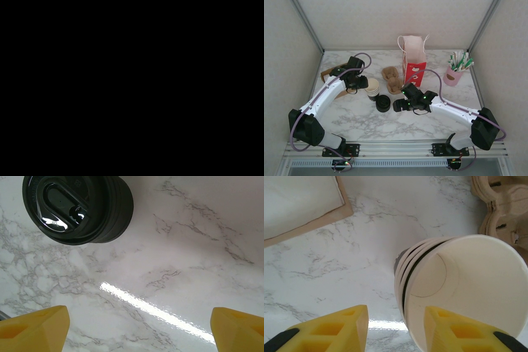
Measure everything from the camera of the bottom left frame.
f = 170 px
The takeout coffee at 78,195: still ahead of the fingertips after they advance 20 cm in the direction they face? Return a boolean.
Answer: false
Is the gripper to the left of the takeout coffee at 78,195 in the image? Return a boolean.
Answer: false
